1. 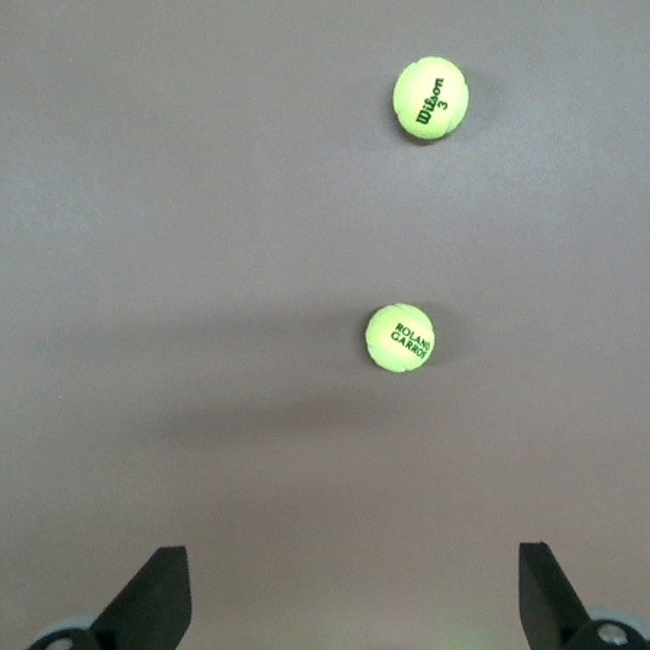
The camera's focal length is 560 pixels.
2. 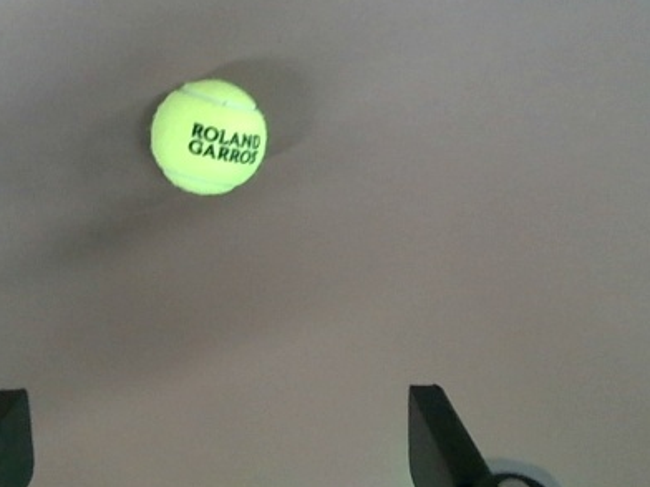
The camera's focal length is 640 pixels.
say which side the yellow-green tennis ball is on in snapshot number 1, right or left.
right
